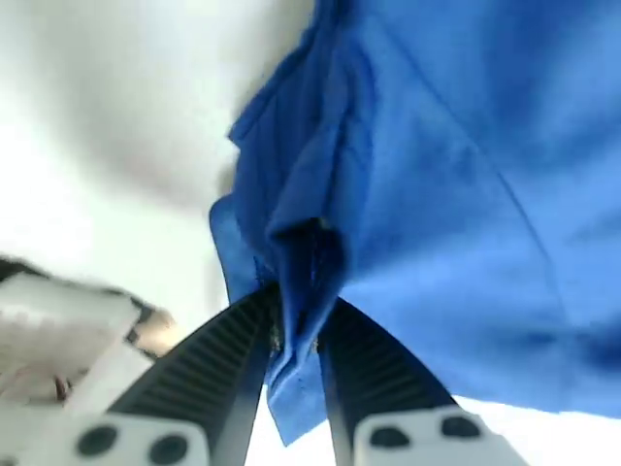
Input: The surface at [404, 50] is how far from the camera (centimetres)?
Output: It's roughly 10.5 centimetres from the lens.
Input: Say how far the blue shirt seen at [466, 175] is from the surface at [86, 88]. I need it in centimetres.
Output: Roughly 10.9 centimetres.
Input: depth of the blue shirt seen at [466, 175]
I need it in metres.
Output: 0.119 metres or so.
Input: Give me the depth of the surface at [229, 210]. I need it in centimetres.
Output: About 13.7 centimetres from the camera.
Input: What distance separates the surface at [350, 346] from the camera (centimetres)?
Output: Somewhere near 10.3 centimetres.
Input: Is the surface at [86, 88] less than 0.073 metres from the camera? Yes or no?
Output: no
